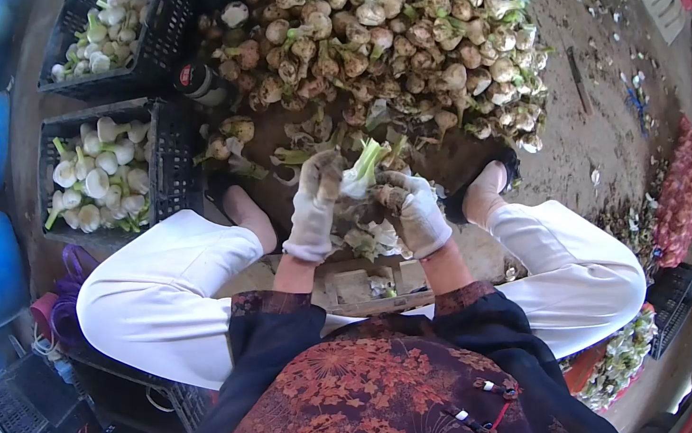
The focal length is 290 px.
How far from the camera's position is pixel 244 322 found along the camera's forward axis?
35.3 centimetres

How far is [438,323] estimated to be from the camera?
0.376 meters

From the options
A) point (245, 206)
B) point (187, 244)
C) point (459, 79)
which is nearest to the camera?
point (187, 244)

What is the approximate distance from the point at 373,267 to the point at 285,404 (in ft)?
1.565

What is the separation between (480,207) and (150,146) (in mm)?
645

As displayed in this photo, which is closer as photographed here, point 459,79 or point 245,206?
point 459,79

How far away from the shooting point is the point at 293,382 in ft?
0.836

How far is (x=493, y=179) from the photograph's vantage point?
590 millimetres

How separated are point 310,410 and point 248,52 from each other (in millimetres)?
610

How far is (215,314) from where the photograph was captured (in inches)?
13.93

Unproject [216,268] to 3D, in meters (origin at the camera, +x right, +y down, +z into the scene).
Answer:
(-0.208, 0.085, 0.437)

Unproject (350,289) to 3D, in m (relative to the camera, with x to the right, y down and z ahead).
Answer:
(0.011, 0.182, 0.718)

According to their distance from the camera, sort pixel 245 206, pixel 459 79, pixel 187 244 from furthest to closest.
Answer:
pixel 245 206 > pixel 459 79 > pixel 187 244

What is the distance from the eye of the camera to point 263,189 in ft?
2.178

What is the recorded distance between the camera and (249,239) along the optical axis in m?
0.532

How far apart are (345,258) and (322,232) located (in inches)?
13.39

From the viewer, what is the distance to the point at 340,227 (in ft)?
2.170

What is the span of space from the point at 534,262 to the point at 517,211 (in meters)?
0.117

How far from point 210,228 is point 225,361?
24.9cm

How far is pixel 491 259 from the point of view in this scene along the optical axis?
704 millimetres

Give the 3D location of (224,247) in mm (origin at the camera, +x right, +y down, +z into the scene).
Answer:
(-209, 55, 475)
